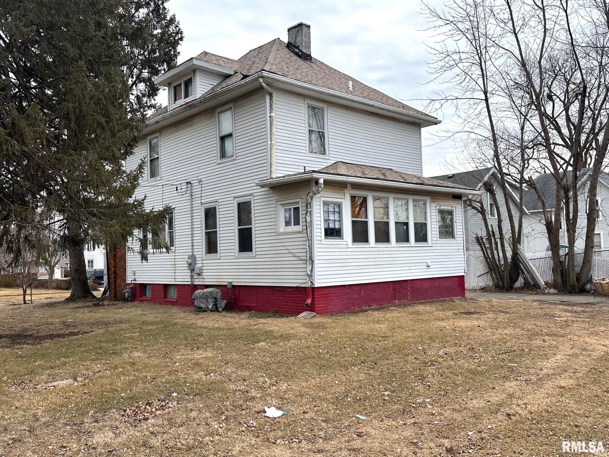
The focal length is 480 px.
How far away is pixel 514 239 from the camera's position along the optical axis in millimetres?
18141

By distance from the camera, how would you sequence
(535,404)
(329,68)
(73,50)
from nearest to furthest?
(535,404), (73,50), (329,68)

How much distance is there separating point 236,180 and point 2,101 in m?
5.96

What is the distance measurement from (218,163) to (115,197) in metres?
4.72

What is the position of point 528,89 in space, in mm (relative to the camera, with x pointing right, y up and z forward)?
(7944, 4926, 17094)

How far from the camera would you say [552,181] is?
3309 cm

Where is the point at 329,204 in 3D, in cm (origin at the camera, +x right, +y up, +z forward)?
(62, 59, 1196)

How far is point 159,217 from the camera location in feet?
36.4

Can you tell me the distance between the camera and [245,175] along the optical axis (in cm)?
1315

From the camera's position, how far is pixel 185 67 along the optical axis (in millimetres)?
14898

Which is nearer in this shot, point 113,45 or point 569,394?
point 569,394

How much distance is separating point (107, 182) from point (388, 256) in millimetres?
7479

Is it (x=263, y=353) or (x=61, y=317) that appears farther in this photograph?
(x=61, y=317)

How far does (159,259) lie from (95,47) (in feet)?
27.0

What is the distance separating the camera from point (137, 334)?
9.68 meters

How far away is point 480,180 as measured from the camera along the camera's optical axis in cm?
2595

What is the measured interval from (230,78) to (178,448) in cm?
1234

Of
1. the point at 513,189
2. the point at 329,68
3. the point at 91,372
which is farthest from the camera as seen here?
the point at 513,189

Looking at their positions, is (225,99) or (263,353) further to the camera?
(225,99)

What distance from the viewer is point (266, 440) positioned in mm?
4145

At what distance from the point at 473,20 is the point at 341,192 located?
31.9 ft

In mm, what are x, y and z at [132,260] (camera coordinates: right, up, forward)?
(-6397, -1206, 17859)

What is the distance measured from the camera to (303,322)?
10.4m
